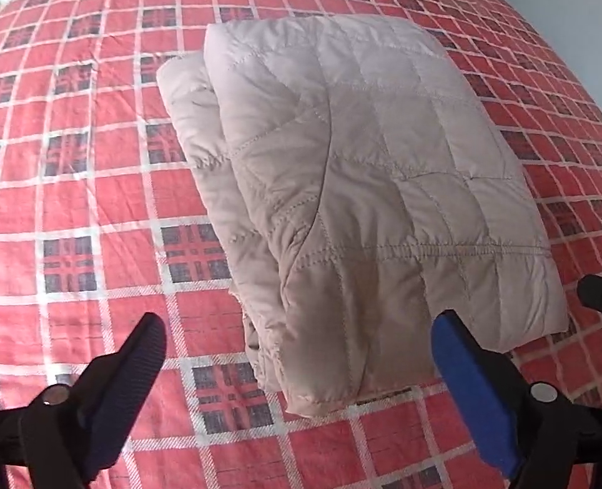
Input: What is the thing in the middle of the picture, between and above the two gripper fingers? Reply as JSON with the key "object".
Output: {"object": "folded beige quilted item, possibly a jacket"}
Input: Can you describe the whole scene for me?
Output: A folded, pale beige quilted item lies on a red plaid cloth with white lines and dark squares. Two gripper fingers, black with some blue showing, reach in from the bottom corners. A bit of pale, plain background shows at the top right.
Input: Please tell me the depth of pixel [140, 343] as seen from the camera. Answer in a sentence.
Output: I'd estimate 9.5 centimetres.
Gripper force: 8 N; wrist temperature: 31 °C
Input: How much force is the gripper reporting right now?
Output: 8 N
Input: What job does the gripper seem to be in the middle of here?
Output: Folding or handling a quilted item
